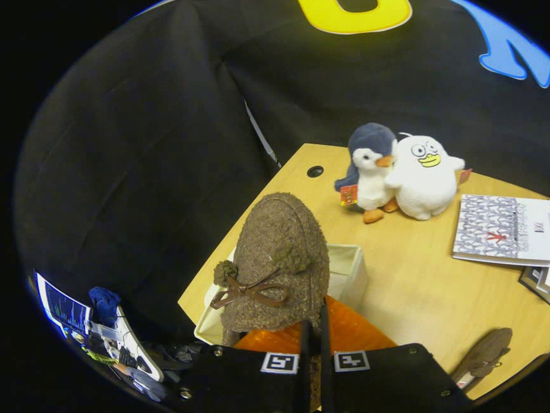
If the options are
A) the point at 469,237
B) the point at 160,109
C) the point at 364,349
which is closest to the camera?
the point at 364,349

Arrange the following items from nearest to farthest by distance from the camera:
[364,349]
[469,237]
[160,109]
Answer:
[364,349] → [469,237] → [160,109]

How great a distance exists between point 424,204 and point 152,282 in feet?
3.815

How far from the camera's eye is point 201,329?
0.891 ft

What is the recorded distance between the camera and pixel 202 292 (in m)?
0.518

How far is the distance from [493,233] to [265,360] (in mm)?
439

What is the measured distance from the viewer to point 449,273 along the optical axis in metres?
0.278

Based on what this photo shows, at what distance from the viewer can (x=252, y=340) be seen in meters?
0.087

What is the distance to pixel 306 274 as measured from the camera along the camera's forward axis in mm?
120

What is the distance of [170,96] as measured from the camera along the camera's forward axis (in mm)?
662

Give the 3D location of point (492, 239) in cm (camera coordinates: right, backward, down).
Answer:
(39.0, -21.7, 6.5)

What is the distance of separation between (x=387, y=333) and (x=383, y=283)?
118 mm

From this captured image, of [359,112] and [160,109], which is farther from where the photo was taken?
[160,109]

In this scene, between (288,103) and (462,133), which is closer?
(462,133)

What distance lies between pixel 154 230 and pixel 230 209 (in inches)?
16.88

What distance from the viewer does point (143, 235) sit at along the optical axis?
801 millimetres

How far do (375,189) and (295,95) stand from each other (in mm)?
529

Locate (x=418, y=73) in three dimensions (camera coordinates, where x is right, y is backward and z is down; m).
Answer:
(0.297, -0.289, -0.362)

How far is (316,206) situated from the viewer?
1.814 feet

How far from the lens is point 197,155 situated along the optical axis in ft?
2.856

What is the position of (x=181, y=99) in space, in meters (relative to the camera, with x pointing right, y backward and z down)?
(-0.420, -0.699, -0.509)

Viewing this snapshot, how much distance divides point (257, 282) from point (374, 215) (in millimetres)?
389

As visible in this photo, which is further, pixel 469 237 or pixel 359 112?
pixel 359 112
